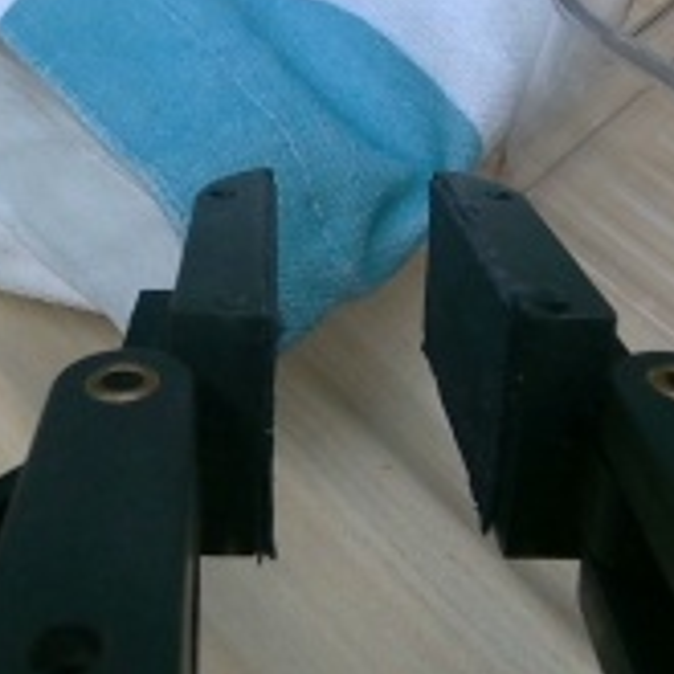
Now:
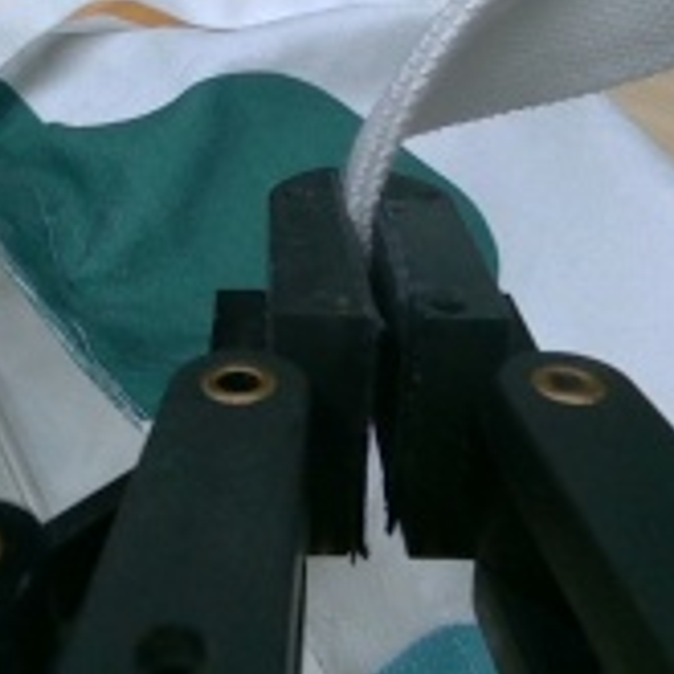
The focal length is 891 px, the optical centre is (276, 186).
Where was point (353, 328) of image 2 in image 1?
on the gripper
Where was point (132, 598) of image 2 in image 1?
on the gripper
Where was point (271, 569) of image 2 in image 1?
on the gripper
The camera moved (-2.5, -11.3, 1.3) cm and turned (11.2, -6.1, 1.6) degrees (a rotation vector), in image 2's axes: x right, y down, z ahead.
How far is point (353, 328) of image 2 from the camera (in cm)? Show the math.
In image 1: it moves with the camera, so can't triangulate
Estimated depth ≈ 7.7 cm
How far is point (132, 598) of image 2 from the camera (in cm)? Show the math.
In image 1: it moves with the camera, so can't triangulate
Estimated depth ≈ 5.0 cm
